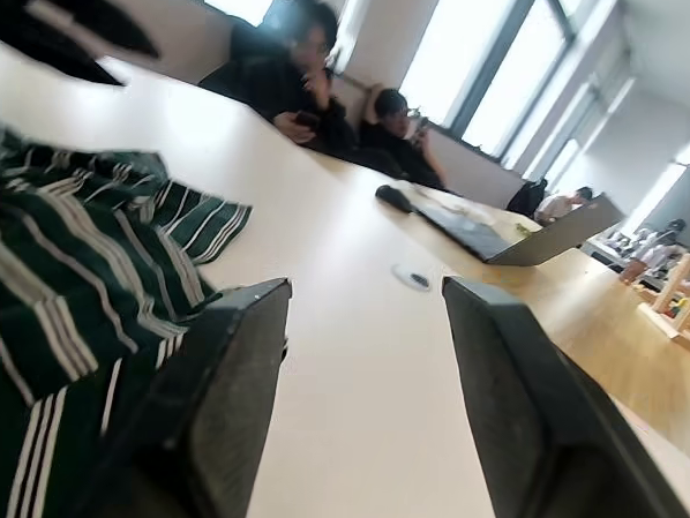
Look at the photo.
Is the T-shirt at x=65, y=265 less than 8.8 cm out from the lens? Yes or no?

no

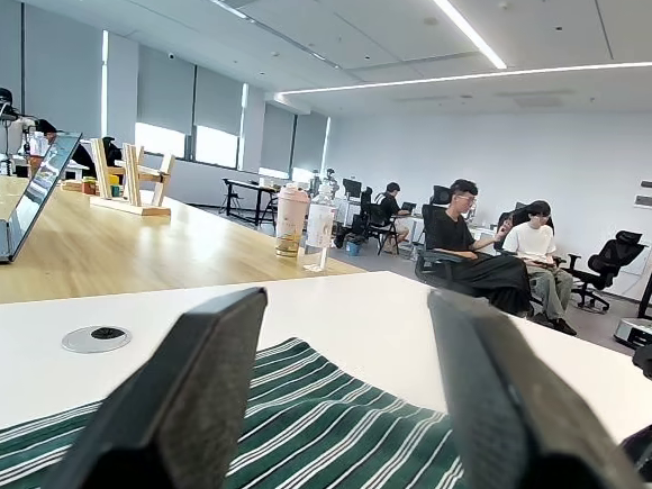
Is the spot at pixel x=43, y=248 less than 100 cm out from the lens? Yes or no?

yes

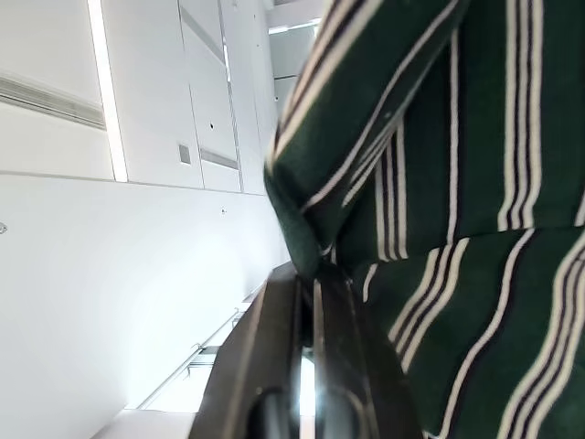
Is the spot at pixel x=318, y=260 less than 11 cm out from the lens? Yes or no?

yes

